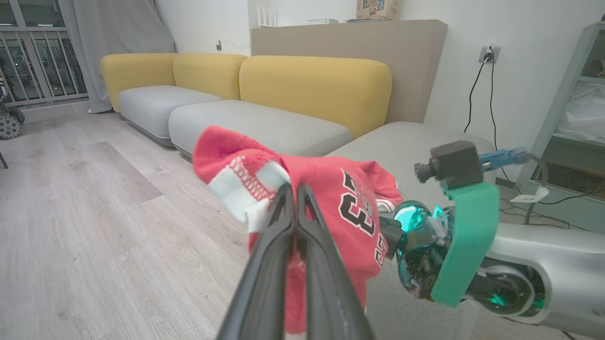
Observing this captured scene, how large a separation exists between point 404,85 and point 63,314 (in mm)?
1772

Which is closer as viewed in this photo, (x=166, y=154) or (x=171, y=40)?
(x=166, y=154)

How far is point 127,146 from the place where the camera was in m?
1.789

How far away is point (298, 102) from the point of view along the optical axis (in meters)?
1.535

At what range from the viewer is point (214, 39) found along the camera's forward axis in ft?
7.940

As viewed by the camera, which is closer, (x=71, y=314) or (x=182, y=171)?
(x=71, y=314)

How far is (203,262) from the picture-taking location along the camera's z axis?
0.842 metres

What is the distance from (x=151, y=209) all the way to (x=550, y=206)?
2.001 m

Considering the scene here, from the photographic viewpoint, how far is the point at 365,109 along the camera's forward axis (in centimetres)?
126.7

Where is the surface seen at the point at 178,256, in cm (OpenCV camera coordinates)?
(-46.3, 35.6, 86.3)

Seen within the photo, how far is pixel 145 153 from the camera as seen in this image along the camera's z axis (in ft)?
5.528

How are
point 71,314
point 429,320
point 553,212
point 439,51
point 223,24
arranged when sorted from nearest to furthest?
point 429,320, point 71,314, point 553,212, point 439,51, point 223,24

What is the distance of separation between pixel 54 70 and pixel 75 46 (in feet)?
1.328

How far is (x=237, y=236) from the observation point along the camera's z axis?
0.963 metres

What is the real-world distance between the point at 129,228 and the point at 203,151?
116.6 centimetres

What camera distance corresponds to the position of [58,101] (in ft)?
8.570

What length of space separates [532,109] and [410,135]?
77.6 centimetres

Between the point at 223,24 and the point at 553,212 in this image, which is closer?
the point at 553,212

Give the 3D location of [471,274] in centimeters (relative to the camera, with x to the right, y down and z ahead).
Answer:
(13.7, 9.1, 18.1)

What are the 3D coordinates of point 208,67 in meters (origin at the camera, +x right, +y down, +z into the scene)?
(-0.838, -0.856, 2.075)

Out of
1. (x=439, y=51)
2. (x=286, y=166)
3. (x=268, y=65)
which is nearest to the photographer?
(x=286, y=166)

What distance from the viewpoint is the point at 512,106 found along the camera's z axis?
125.6 centimetres

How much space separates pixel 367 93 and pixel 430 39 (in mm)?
449
